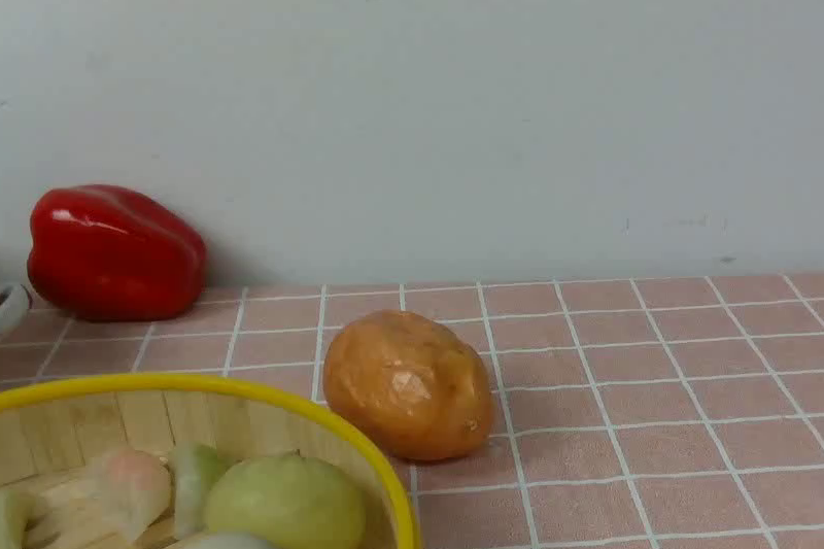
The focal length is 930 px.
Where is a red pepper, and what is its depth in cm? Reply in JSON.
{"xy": [118, 254], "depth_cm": 51.0}
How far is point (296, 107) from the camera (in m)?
0.53
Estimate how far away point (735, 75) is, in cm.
53.6
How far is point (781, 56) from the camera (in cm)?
53.1
